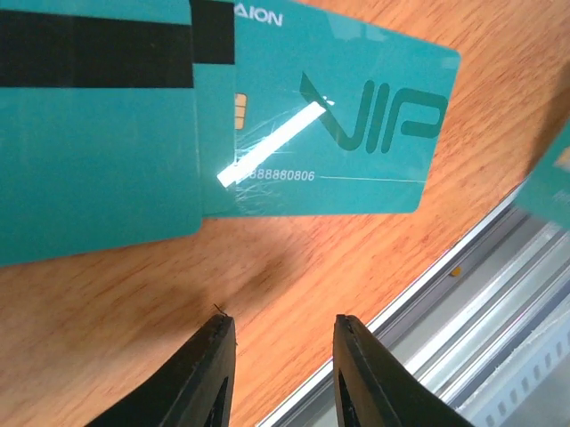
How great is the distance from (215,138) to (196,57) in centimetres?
1.8

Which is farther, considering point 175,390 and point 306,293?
point 306,293

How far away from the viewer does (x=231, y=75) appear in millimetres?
80

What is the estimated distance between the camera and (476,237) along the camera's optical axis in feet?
0.574

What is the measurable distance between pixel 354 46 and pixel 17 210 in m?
0.087

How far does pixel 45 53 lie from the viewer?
64 millimetres

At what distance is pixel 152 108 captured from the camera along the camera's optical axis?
0.075 m

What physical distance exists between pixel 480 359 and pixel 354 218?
13.6 cm

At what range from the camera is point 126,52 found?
69 millimetres

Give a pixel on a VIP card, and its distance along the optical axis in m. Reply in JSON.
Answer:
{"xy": [356, 116], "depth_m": 0.099}

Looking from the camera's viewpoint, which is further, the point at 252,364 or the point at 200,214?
the point at 252,364

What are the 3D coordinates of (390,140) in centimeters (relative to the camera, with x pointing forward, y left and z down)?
(10.8, -3.4, -2.2)

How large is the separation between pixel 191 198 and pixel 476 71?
100 millimetres

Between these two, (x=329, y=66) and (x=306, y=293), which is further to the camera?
(x=306, y=293)

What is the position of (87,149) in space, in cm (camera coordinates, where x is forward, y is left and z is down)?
(7.2, 4.0, -1.3)

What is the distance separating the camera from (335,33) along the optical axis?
8.7 cm

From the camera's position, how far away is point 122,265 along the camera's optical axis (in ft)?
0.278

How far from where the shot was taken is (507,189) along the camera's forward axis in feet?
0.480
